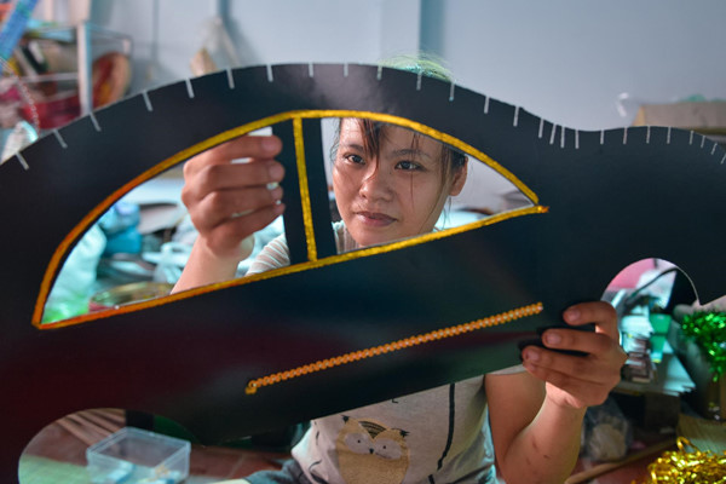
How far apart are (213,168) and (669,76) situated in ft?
8.52

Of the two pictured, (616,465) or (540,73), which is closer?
(616,465)

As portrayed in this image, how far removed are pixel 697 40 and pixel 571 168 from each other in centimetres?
242

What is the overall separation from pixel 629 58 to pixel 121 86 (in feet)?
8.96

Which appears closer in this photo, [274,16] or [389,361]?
[389,361]

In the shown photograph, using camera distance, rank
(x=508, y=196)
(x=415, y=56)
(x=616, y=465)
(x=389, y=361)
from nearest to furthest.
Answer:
1. (x=389, y=361)
2. (x=415, y=56)
3. (x=508, y=196)
4. (x=616, y=465)

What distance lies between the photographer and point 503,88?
101 inches

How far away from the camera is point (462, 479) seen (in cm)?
84

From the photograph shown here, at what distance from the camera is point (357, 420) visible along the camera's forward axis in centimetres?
82

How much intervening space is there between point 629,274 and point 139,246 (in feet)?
7.11

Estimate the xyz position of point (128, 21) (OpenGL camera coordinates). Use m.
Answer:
(-1.48, 1.40, -3.23)

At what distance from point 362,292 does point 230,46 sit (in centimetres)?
285

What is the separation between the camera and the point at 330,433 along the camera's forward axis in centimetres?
84

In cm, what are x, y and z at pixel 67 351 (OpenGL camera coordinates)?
(-25, -9, -44)

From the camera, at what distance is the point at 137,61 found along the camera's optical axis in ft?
10.6

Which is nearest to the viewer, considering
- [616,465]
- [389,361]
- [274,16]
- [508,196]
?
[389,361]

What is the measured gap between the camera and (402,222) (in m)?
0.53

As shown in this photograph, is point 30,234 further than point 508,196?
No

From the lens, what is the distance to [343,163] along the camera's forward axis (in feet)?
1.74

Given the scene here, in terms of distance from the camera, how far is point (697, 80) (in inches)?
92.7

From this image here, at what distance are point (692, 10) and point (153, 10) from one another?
2958 millimetres

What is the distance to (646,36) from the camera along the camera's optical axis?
7.80 ft

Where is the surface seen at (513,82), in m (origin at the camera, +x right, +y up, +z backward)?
(0.75, 0.80, -2.55)
